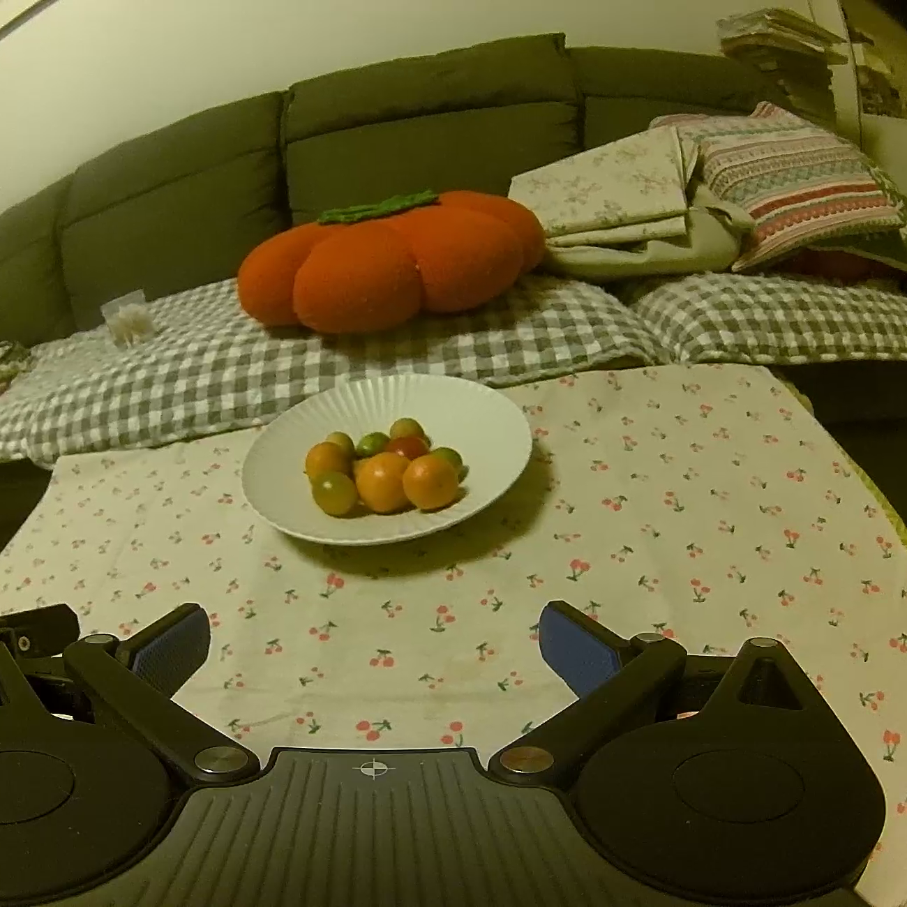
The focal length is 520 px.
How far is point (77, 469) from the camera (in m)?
0.538
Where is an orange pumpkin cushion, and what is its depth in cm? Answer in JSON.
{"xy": [389, 259], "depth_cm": 46.2}
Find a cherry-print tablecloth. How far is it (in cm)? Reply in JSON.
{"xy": [689, 531], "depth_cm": 29.1}
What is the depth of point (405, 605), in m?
0.304
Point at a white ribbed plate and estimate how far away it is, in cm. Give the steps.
Location: (487, 433)
Opposite edges: (241, 477), (532, 442)
Span in the image = √((532 − 241)² + (477 − 442)²) = 293 px
Actual span ≈ 20.9 cm
Depth = focal length × actual span ÷ span in the image = 520 × 20.9 ÷ 293 = 37.1 cm
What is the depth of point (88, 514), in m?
0.469
